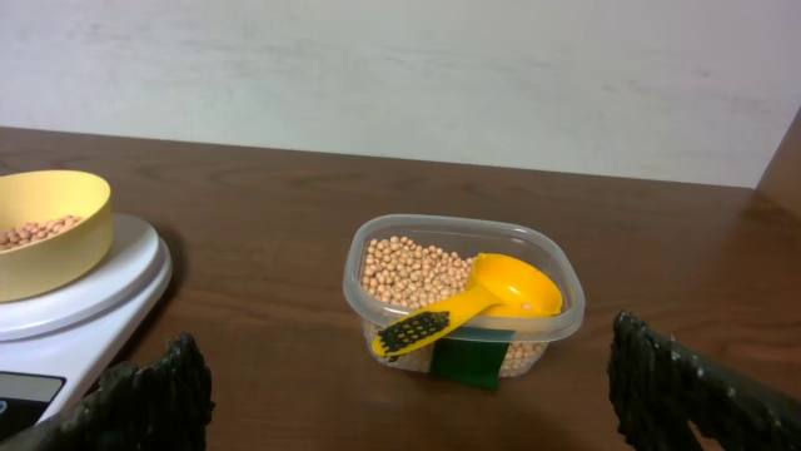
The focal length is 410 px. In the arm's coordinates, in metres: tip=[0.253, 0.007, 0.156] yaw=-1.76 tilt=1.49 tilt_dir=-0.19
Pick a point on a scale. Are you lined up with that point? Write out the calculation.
Scale: pixel (68, 327)
Where the gripper would land, going straight down: below the image
Offset right in the image ≈ -0.213 m
Offset up in the image ≈ 0.134 m
Image right, in the arm's axes = (cos(yaw), sin(yaw)) = (cos(-1.76), sin(-1.76)) = (-0.188, -0.982)
Image up, in the arm's axes = (-sin(yaw), cos(yaw)) = (0.982, -0.188)
Move = offset right × image right + offset up × image up = -0.213 × (-0.188, -0.982) + 0.134 × (0.982, -0.188) = (0.172, 0.184) m
Target = tip + move = (0.253, 0.007) + (0.172, 0.184) = (0.425, 0.191) m
Distance to move = √(0.172² + 0.184²) = 0.252 m
Lined up (within 0.02 m)? 0.252 ≥ 0.02, so no
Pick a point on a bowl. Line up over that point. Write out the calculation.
Bowl: pixel (43, 194)
Where the gripper would land, going straight down: below the image
Offset right in the image ≈ -0.279 m
Offset up in the image ≈ 0.222 m
Image right, in the arm's axes = (cos(yaw), sin(yaw)) = (cos(-1.76), sin(-1.76)) = (-0.188, -0.982)
Image up, in the arm's axes = (-sin(yaw), cos(yaw)) = (0.982, -0.188)
Move = offset right × image right + offset up × image up = -0.279 × (-0.188, -0.982) + 0.222 × (0.982, -0.188) = (0.270, 0.232) m
Target = tip + move = (0.253, 0.007) + (0.270, 0.232) = (0.523, 0.239) m
Distance to move = √(0.270² + 0.232²) = 0.356 m
Lined up before moving (within 0.02 m)? 0.356 ≥ 0.02, so no
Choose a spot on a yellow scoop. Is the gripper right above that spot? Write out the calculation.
Yellow scoop: pixel (510, 287)
Where the gripper would land, going straight down: below the image
Offset right in the image ≈ 0.089 m
Offset up in the image ≈ 0.171 m
Image right, in the arm's axes = (cos(yaw), sin(yaw)) = (cos(-1.76), sin(-1.76)) = (-0.188, -0.982)
Image up, in the arm's axes = (-sin(yaw), cos(yaw)) = (0.982, -0.188)
Move = offset right × image right + offset up × image up = 0.089 × (-0.188, -0.982) + 0.171 × (0.982, -0.188) = (0.151, -0.120) m
Target = tip + move = (0.253, 0.007) + (0.151, -0.120) = (0.404, -0.113) m
Distance to move = √(0.151² + (-0.120)²) = 0.193 m
Lined up (within 0.02 m)? 0.193 ≥ 0.02, so no
